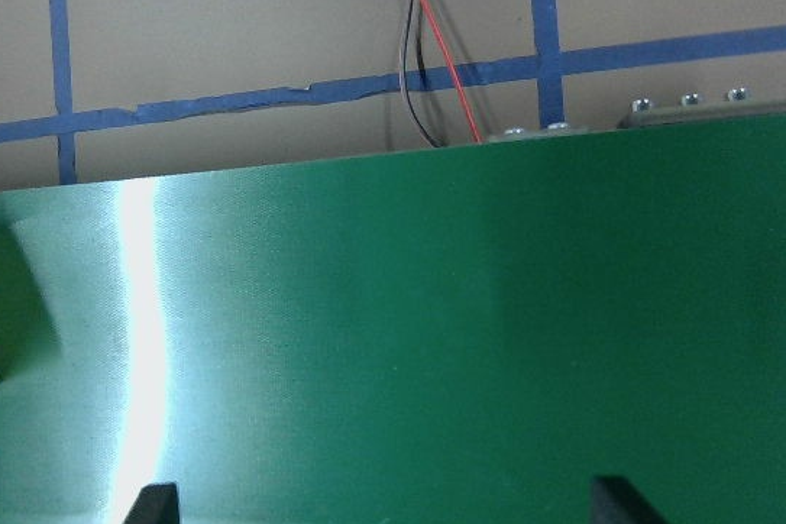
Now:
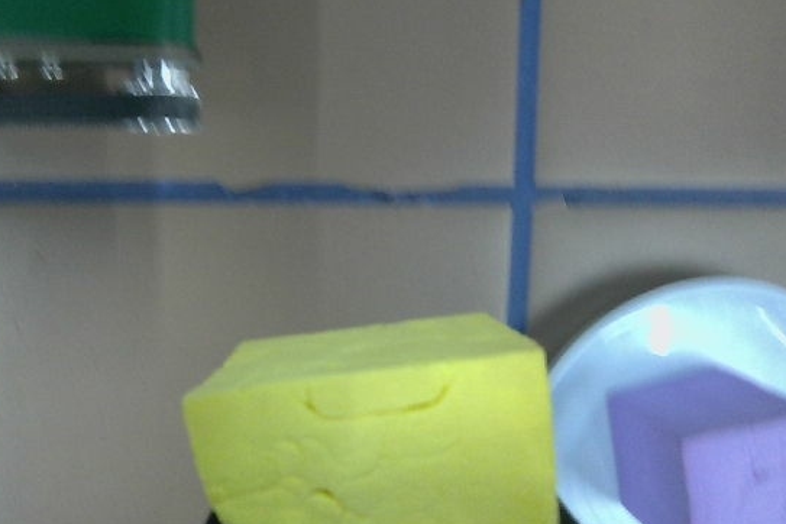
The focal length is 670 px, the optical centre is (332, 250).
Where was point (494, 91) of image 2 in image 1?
out of view
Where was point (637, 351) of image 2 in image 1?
out of view
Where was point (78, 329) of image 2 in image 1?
out of view
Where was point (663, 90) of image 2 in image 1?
out of view
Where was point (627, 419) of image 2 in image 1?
out of view
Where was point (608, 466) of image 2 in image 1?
out of view
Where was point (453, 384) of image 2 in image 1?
out of view
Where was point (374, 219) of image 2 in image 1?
out of view
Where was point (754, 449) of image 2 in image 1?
out of view
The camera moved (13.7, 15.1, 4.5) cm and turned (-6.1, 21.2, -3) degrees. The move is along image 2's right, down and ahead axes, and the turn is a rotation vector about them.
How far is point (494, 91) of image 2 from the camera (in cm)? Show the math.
Same point in image 1: out of view, so can't triangulate
Depth by eye ≈ 29.7 cm
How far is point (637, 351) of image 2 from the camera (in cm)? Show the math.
Same point in image 1: out of view, so can't triangulate
Depth by eye ≈ 31.5 cm
